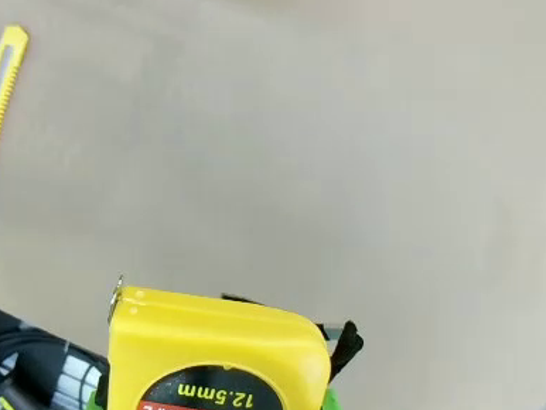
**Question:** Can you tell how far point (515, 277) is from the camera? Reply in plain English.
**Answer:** Estimated at 44.7 centimetres.

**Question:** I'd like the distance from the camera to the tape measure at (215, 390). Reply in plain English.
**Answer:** The depth is 11.1 centimetres.

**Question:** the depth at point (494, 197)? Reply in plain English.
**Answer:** About 43.1 centimetres.

